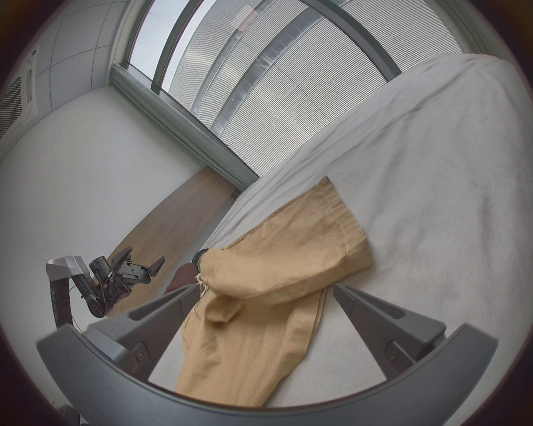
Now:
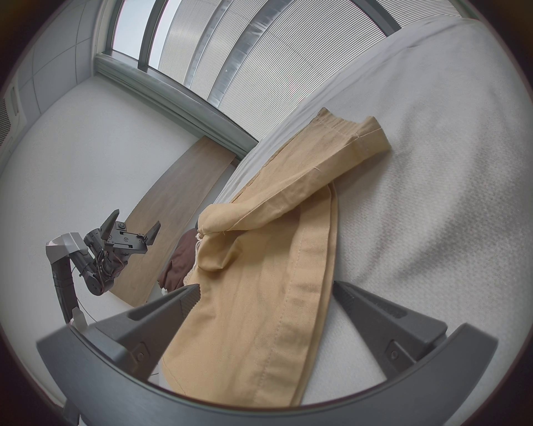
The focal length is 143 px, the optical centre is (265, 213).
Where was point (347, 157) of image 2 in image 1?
[339, 272]
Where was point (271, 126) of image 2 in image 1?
[271, 164]
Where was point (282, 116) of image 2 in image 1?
[282, 155]
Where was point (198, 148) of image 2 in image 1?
[200, 177]
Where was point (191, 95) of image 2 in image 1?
[197, 124]
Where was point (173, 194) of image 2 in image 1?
[171, 221]
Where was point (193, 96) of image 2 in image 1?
[199, 125]
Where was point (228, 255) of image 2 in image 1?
[233, 312]
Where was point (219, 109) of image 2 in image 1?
[222, 139]
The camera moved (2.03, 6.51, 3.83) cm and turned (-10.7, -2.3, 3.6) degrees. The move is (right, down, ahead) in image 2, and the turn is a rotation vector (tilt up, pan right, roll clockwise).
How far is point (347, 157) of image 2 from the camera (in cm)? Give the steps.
In image 1: (339, 272)
Lens distortion: too large to triangulate
Estimated depth ~ 8.5 cm
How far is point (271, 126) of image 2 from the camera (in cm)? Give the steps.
In image 1: (271, 164)
Lens distortion: too large to triangulate
Estimated depth ~ 114.5 cm
